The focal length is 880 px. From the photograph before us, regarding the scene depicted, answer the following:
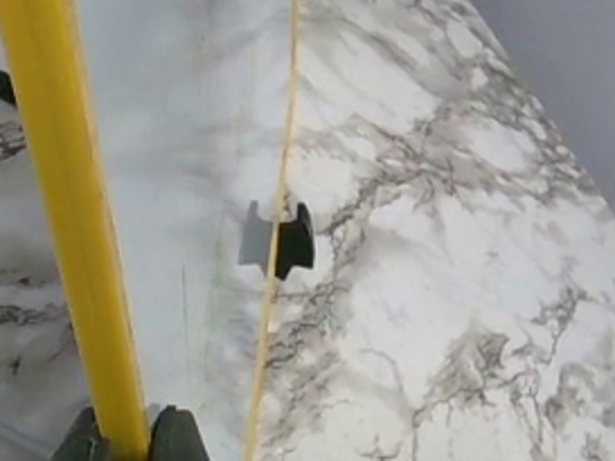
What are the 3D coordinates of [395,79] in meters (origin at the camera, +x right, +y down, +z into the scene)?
(0.058, -0.103, 0.639)

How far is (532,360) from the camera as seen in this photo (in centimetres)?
55.6

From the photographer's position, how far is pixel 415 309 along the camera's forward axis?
19.42 inches

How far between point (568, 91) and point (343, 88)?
333 millimetres

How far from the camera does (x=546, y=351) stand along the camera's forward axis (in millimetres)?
576

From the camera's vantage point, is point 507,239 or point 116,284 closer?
point 116,284

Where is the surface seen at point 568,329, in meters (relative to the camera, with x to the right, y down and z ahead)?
(0.172, 0.067, 0.613)

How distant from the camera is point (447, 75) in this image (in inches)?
27.97

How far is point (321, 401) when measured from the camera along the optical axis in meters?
0.396

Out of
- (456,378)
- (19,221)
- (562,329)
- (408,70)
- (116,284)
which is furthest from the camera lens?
(408,70)

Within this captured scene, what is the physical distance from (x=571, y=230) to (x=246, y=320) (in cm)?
40.5

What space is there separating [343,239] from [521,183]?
10.06 inches

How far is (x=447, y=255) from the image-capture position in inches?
21.81

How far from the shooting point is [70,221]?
0.310 feet

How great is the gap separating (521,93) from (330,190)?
1.180ft

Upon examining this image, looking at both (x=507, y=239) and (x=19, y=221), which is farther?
(x=507, y=239)

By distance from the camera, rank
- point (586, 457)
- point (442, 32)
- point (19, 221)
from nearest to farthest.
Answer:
point (19, 221)
point (586, 457)
point (442, 32)

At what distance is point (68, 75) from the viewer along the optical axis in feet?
0.279

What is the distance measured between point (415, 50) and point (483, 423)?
320 millimetres

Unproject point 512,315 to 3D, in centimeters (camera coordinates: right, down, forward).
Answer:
(12.5, 5.4, 56.9)

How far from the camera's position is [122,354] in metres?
0.109

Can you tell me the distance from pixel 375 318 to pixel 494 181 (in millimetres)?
236

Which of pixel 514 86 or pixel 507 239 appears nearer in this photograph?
pixel 507 239
